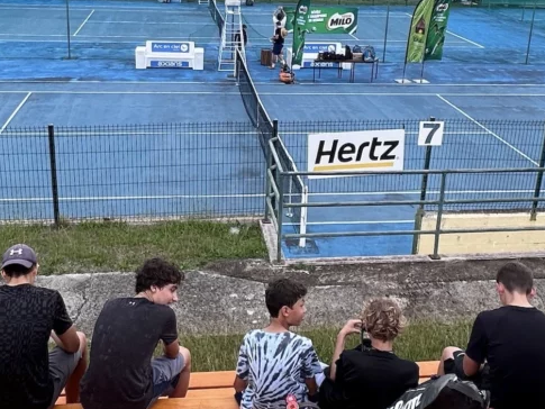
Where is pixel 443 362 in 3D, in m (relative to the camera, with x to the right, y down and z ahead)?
(1.10, 1.00, 4.55)

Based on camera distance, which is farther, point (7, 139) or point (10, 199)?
point (7, 139)

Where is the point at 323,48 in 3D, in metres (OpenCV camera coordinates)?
(1.70, -5.27, 22.58)

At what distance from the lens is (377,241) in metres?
11.3

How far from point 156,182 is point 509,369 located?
368 inches

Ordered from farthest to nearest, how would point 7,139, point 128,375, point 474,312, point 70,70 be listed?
point 70,70, point 7,139, point 474,312, point 128,375

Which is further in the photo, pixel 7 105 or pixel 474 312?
pixel 7 105

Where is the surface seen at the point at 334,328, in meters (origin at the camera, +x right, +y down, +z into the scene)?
(0.60, 1.19, 6.86)

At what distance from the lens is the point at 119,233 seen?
962 centimetres

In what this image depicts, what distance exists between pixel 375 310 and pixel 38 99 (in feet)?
51.0

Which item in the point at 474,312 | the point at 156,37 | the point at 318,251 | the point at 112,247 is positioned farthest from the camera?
the point at 156,37

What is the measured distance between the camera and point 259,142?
14575mm

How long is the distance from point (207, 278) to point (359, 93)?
1243cm

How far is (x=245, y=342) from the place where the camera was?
416 centimetres

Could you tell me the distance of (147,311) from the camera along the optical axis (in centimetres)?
403

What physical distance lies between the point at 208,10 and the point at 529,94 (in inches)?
745

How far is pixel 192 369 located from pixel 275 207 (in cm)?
390

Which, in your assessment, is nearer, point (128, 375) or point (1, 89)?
point (128, 375)

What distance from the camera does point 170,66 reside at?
21406 mm

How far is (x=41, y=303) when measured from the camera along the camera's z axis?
383 cm

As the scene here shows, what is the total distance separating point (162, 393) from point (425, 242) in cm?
696

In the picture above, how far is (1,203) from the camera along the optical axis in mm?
11515

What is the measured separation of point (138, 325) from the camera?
13.1 feet
